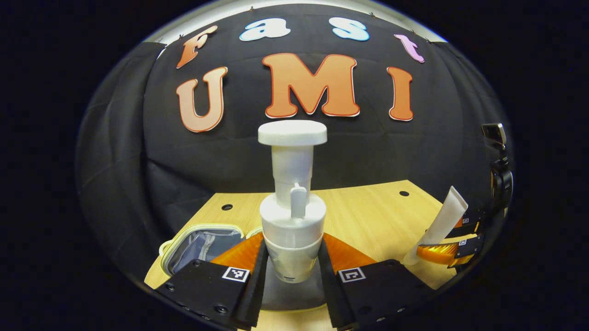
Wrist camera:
how far away is pixel [325, 263] from the camera in this shot
It's roughly 8.3cm from the lens.
how far away is pixel [342, 235] from the camera in this shot
It's roughly 43.0cm from the lens.
how far away is pixel [338, 192] from the camera in this shot
It's roughly 70.0cm from the lens.
how far away is pixel [270, 244] from the camera in this shot
It's roughly 10.0cm from the lens.
how far away is pixel [297, 239] from the camera in this shot
It's roughly 8.8cm from the lens.
how far away is pixel [211, 144] from the camera in this shot
It's roughly 61.5cm from the lens.
Could you check if pixel [276, 173] is closer to the camera than 6cm? Return a boolean.
False
How far from pixel [297, 239] is pixel [211, 144]?
68.2cm
